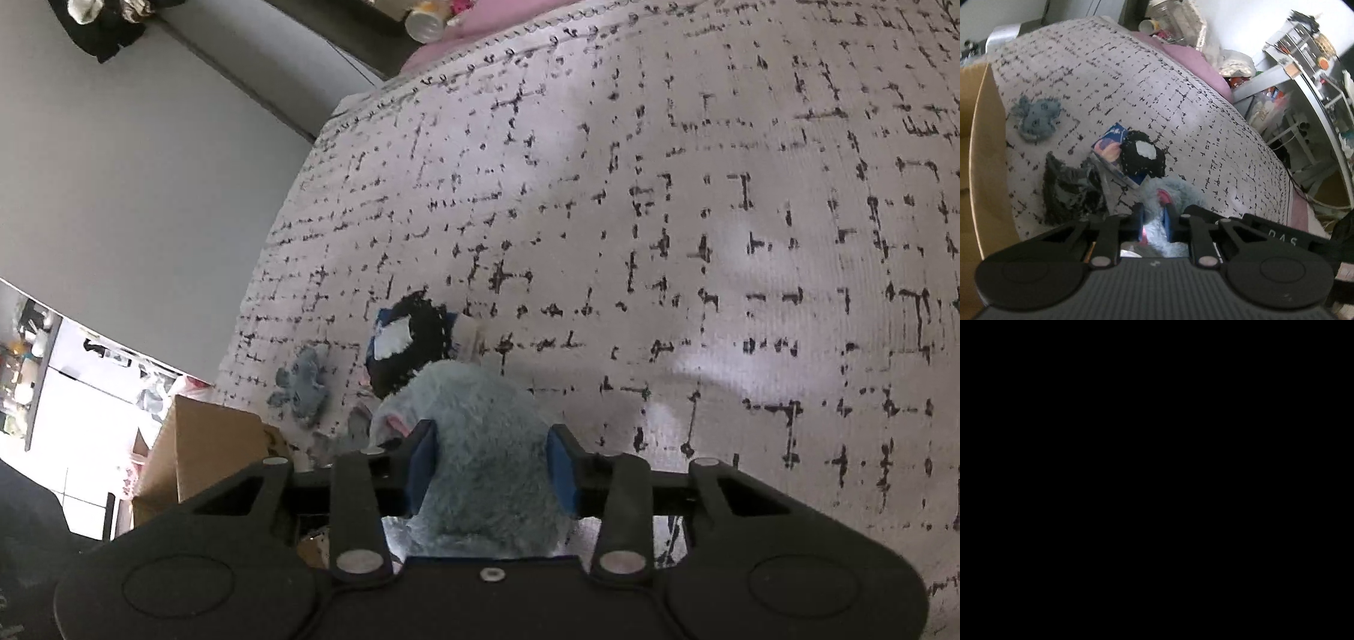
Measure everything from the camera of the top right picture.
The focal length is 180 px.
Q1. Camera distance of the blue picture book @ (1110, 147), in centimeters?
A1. Close to 20.3 centimeters.

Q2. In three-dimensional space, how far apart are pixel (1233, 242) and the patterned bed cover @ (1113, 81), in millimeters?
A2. Roughly 291 millimeters in a straight line.

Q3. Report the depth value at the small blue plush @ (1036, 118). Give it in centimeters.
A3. About 17.6 centimeters from the camera.

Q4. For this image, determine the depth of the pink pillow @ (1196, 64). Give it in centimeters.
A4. I'd estimate 47.3 centimeters.

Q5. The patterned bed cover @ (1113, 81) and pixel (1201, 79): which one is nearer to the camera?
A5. The patterned bed cover @ (1113, 81) is in front.

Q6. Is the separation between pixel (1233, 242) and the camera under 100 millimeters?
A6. Yes

